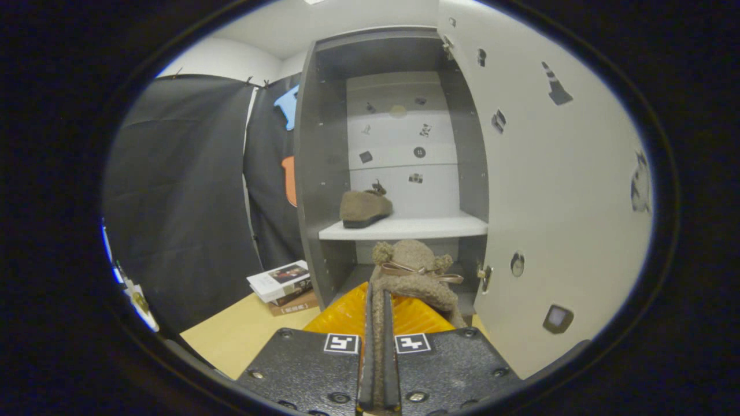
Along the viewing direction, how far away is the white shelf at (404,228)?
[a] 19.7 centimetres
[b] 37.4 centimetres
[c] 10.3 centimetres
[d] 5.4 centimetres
[b]

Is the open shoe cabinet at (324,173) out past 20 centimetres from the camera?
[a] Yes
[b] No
[a]

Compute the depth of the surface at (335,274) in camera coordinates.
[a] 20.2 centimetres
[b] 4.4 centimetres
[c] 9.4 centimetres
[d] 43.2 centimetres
[d]

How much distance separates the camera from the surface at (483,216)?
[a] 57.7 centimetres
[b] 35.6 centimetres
[b]

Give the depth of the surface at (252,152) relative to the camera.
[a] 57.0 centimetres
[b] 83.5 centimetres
[b]

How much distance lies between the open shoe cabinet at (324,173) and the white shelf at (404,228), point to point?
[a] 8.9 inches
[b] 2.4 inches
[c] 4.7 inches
[a]

